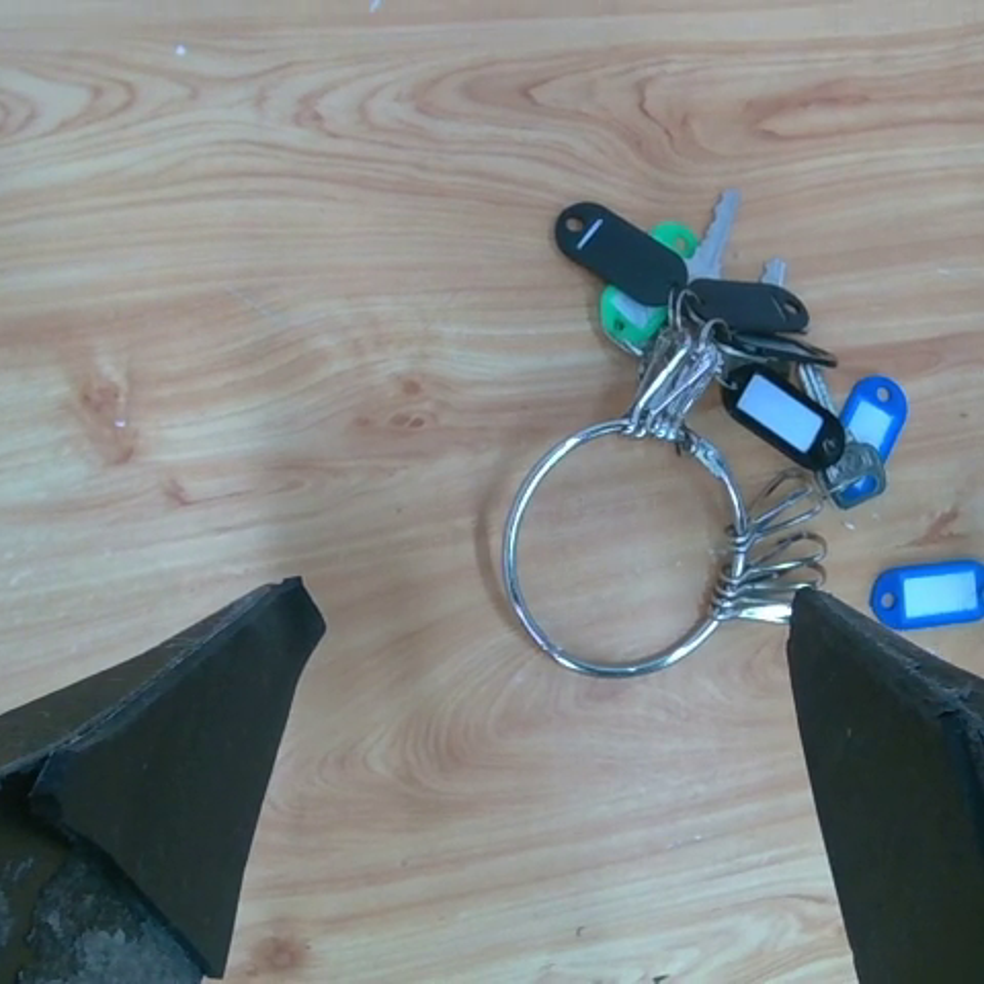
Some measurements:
- which direction does the black tag at (x=626, y=257) need to go to line up with the gripper, right or left as seen in the picture?
- left
- Picture the gripper moving 2in forward the way it points: would its fingertips end up past the blue tag at (x=874, y=415)? Yes or no?
- no
- In the wrist camera image, does the black tag at (x=626, y=257) need to be moved right or left to be at the blue-tagged key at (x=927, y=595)?
- right
- To get the blue tag at (x=874, y=415) to the horizontal middle of the wrist-camera image, which way does it need to be moved sideways?
- left
- To head to the blue tag at (x=874, y=415), should the black tag at (x=626, y=257) move down or up in the image?
- down
